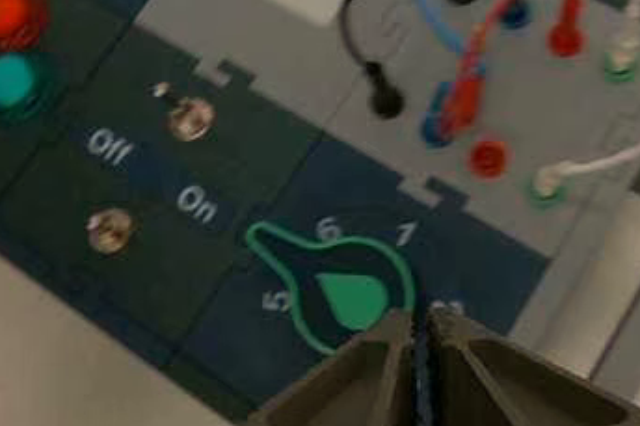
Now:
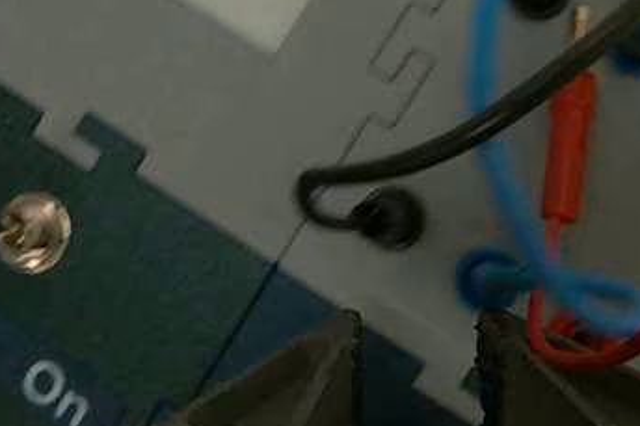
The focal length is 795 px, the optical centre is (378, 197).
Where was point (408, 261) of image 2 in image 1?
[395, 124]
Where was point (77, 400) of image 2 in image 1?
[209, 206]
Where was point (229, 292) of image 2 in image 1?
[297, 145]
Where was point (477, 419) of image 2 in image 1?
[432, 204]
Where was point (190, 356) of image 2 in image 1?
[274, 179]
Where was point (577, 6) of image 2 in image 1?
out of view
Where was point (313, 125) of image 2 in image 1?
[345, 60]
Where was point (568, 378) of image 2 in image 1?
on the gripper
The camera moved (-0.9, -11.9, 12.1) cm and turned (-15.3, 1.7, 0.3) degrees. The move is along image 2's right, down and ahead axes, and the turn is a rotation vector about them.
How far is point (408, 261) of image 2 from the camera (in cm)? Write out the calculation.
Match in image 1: (395, 124)
Lens distortion: small
Without the rotation = (395, 124) rotated by (15.3, -1.7, -0.3) degrees = (371, -101)
Parallax in y = -101 - 261 = -362 px
Pixels from centre = -101 - 197 = -298 px
Depth = (focal length * move down - pixels from centre * move ahead) / parallax = (795 * (-11.9) - (-298) * 12.1) / (-362) = (-9460.5 - (-3605.8)) / (-362) = -5854.7 / (-362) = 16.2 cm
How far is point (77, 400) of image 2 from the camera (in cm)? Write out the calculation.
Match in image 1: (209, 206)
Lens distortion: small
Without the rotation = (209, 206) rotated by (15.3, -1.7, -0.3) degrees = (177, -11)
Parallax in y = -11 - 400 = -411 px
Pixels from centre = -11 - 197 = -208 px
Depth = (focal length * move down - pixels from centre * move ahead) / parallax = (795 * (-11.9) - (-208) * 12.1) / (-411) = (-9460.5 - (-2516.8)) / (-411) = -6943.7 / (-411) = 16.9 cm
